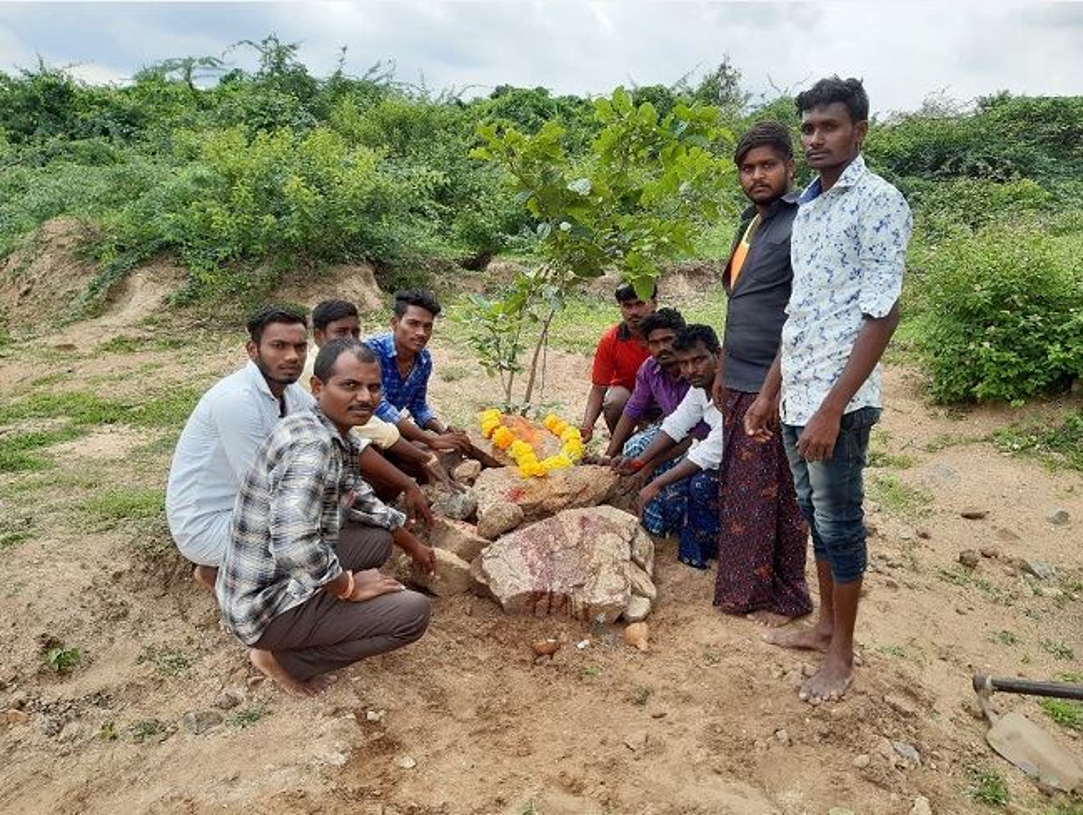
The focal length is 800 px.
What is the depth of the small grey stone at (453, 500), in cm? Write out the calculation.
Edges: (425, 493), (476, 501)
Physical size ~ 26.2 cm
Size in pixels = sqrt((476 - 425)**2 + (501 - 493)**2) = 52 px
Depth = focal length * physical size / size in pixels = 800 * 26.2 / 52 = 403.1 cm
